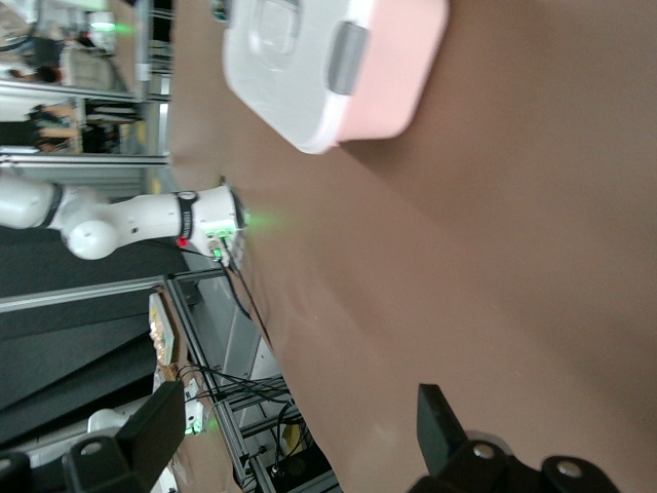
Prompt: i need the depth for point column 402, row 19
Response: Around 41.8 centimetres.

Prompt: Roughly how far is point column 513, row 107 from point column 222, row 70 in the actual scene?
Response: Around 85.2 centimetres.

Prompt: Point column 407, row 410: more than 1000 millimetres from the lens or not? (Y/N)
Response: N.

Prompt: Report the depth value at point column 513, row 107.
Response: Around 41.5 centimetres.

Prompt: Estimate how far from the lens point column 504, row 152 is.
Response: Around 42.9 centimetres.

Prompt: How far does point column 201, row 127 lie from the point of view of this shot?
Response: Around 122.3 centimetres.

